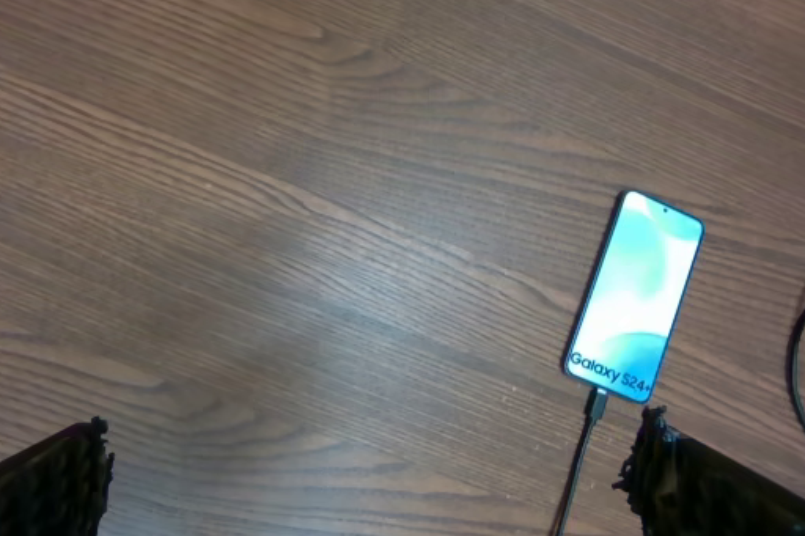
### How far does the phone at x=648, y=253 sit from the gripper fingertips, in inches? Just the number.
15.3

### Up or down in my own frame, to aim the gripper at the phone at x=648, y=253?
down

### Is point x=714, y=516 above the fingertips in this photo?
no

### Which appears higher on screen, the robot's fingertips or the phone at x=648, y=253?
the phone at x=648, y=253

